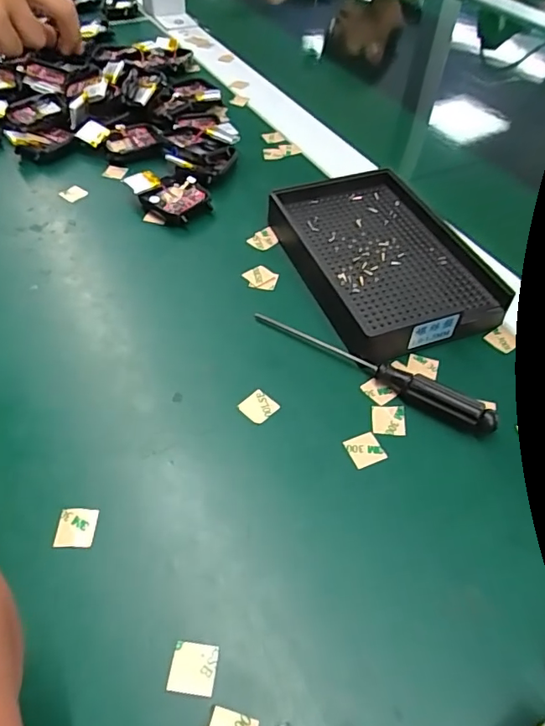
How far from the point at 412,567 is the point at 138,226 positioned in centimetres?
26.8

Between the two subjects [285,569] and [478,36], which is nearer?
[285,569]

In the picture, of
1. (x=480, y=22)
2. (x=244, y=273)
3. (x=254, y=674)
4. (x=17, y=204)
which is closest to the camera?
(x=254, y=674)

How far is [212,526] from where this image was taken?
0.708 ft

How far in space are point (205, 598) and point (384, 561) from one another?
0.237 feet

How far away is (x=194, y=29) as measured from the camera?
0.578 metres

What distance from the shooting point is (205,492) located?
0.226 meters

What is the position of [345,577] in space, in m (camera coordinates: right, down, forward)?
(0.029, 0.085, 0.204)

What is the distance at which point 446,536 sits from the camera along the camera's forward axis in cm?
21.1

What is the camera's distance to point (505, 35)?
2.646 ft

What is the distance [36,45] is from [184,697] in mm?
531

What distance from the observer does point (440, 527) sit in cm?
21.4

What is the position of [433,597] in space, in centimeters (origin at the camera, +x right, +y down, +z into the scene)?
(6.2, 9.0, 19.7)

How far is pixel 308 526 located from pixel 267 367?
0.085 m

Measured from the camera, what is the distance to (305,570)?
205mm

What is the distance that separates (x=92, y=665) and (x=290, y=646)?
6.9 cm

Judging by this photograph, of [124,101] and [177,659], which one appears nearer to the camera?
[177,659]

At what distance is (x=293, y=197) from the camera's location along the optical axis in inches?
13.30

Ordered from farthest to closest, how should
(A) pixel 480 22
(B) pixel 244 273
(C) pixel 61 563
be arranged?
(A) pixel 480 22, (B) pixel 244 273, (C) pixel 61 563

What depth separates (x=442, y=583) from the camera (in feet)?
0.656

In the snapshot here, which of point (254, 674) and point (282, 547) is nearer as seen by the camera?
point (254, 674)

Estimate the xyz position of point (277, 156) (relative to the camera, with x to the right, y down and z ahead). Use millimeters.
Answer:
(4, -164, 408)

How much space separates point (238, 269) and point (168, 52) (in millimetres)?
316
